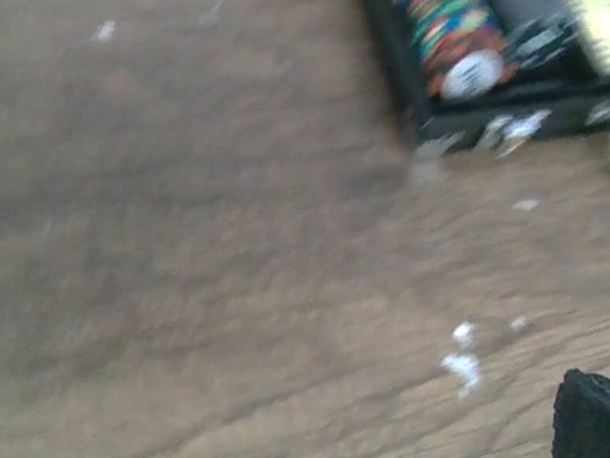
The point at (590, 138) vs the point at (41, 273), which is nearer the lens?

The point at (41, 273), it seems.

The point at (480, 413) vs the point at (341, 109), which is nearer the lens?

The point at (480, 413), it seems.

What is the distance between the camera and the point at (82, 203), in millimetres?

The depth is 282 millimetres.

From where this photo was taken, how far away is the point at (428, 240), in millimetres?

Looks like 288 millimetres.

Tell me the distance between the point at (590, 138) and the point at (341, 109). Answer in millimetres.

Estimated: 128 millimetres.

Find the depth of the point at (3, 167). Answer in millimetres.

The camera is 287 millimetres from the point at (3, 167).

